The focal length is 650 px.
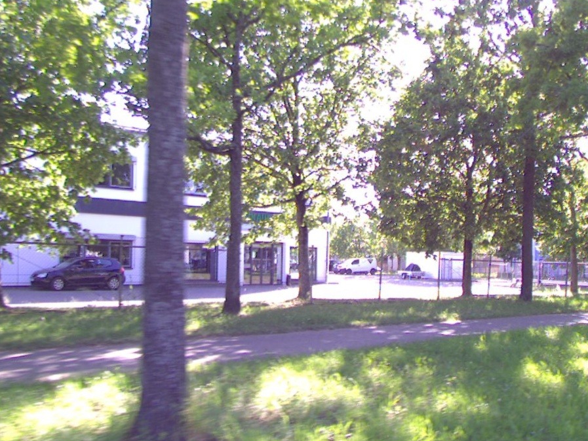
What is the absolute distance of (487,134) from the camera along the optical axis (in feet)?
59.9

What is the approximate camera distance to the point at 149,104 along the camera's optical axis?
4.64 m

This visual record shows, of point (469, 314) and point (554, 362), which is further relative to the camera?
point (469, 314)

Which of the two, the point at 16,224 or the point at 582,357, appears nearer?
the point at 582,357

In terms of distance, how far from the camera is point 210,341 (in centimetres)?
1021

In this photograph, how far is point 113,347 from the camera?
29.8 ft

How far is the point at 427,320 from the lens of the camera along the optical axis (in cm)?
1452

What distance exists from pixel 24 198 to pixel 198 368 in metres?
9.23

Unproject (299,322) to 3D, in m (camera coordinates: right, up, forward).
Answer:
(0.12, -1.92, 12.55)

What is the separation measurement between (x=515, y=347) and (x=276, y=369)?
4.16 metres

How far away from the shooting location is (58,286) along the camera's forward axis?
28.2 meters

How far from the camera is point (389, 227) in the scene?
27070mm

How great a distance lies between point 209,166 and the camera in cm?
1797

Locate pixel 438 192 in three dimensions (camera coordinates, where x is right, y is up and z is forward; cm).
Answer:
(552, 101, 2489)

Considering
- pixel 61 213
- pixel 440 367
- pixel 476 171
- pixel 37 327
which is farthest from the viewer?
pixel 61 213

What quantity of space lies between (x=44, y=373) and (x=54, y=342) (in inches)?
109

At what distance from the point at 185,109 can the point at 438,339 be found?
668 centimetres

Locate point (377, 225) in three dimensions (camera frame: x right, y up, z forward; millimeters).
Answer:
(3498, -229, 27389)

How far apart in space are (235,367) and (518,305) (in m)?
13.6

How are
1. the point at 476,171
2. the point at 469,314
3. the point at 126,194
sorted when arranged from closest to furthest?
the point at 469,314
the point at 476,171
the point at 126,194

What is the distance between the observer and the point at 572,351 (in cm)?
987

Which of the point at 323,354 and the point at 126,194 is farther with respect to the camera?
the point at 126,194

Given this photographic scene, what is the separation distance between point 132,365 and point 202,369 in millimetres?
1008
